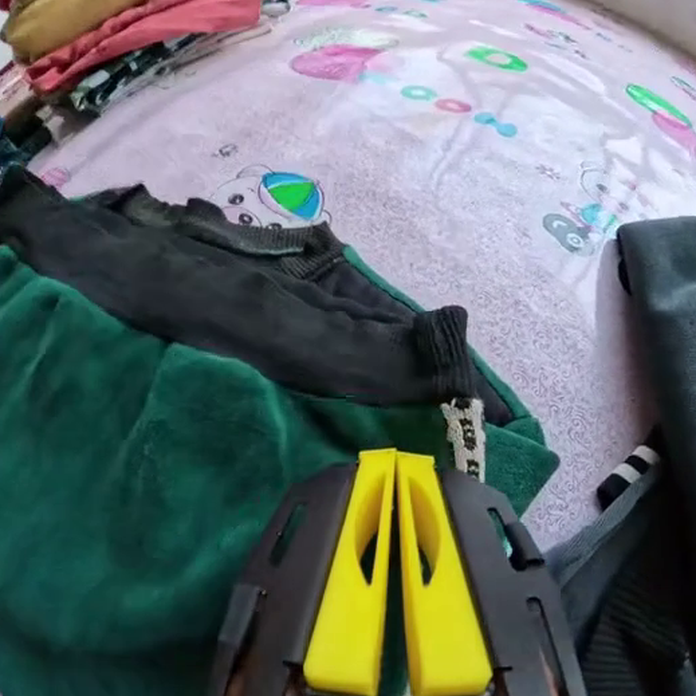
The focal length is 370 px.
[INFO] sensor-to-pixel (577,621) distance: 17.6 centimeters
[INFO] sensor-to-pixel (396,175) distance: 37.6 centimeters
[INFO] pixel (668,267) z-depth: 26.2 centimeters
[INFO] pixel (688,588) observed depth: 15.6 centimeters
[INFO] depth diff pixel (647,209) - pixel (679,633): 22.4 centimeters
[INFO] sensor-to-pixel (329,217) distance: 34.8 centimeters
[INFO] distance from pixel (688,588) to pixel (396,175): 44.6 centimeters
